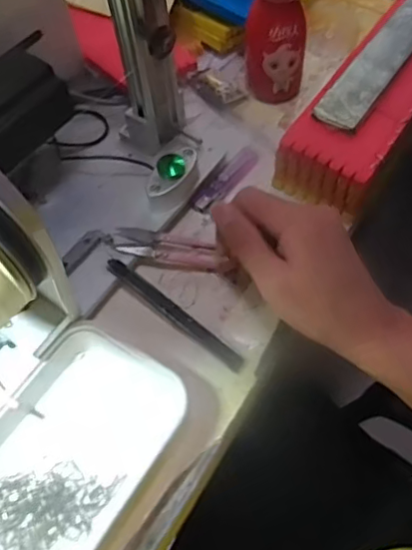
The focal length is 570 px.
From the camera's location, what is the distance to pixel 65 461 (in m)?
0.40

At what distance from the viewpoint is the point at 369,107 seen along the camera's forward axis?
0.47 metres

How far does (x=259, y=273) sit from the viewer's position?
0.40 metres

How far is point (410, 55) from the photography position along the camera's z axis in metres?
0.50

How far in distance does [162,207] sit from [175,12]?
25.1 cm

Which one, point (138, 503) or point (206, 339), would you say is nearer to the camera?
point (138, 503)

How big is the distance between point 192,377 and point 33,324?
0.12 m

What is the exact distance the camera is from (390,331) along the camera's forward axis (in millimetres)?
387

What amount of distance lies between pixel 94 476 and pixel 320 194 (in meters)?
0.27

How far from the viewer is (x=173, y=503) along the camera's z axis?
0.40 m

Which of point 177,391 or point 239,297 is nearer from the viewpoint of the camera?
point 177,391

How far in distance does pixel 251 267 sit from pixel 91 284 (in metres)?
0.13

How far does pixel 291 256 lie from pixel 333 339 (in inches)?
2.47

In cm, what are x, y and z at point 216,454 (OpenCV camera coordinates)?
(0.9, 11.8, 41.2)

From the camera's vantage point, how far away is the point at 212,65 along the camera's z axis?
596mm

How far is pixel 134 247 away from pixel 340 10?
392 mm

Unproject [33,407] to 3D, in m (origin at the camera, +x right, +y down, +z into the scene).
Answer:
(-0.116, 0.087, 0.423)

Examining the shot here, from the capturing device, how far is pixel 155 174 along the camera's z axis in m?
0.46

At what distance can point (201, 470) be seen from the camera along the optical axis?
0.41 metres

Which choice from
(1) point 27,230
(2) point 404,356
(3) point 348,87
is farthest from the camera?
(3) point 348,87

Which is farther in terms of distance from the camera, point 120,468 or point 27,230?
point 120,468

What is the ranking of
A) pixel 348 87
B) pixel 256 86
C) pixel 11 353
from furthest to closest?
pixel 256 86, pixel 348 87, pixel 11 353

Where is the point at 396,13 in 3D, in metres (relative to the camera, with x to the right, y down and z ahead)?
(0.190, -0.260, 0.523)
